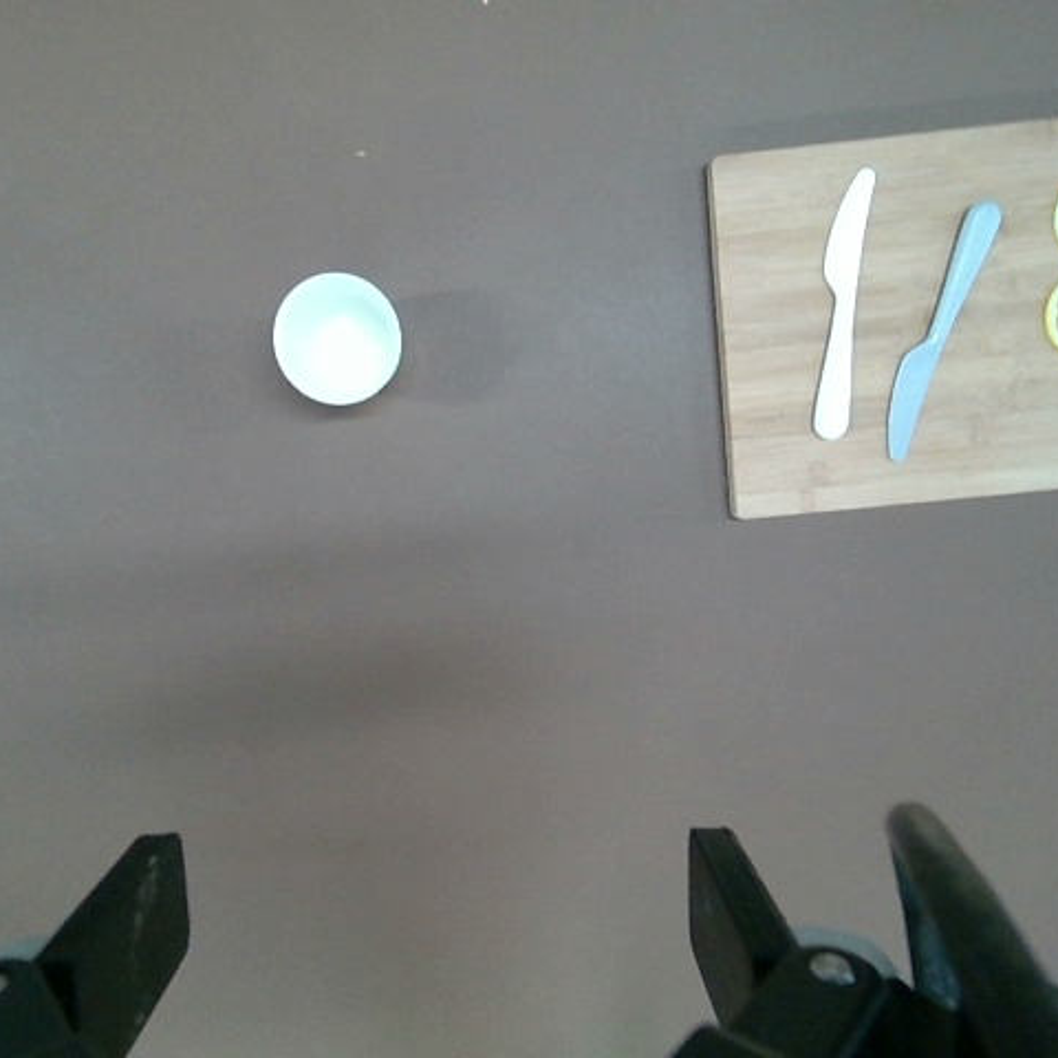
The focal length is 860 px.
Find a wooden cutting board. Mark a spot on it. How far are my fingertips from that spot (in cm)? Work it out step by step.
Where the fingertips would meet: at (436, 843), depth ≈ 16.4 cm
Wooden cutting board: at (1023, 417), depth ≈ 56.6 cm
Forward = object depth - fingertip depth = 56.6 - 16.4 = 40.2 cm
Right of the fingertips ≈ 36.6 cm
Down from the fingertips ≈ -13.7 cm
Distance = √(forward² + right² + down²) = √(40.2² + 36.6² + (-13.7)²) = 56.1 cm
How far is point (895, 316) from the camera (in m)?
0.558
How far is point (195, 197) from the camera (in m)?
0.573
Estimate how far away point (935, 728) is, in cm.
60.7
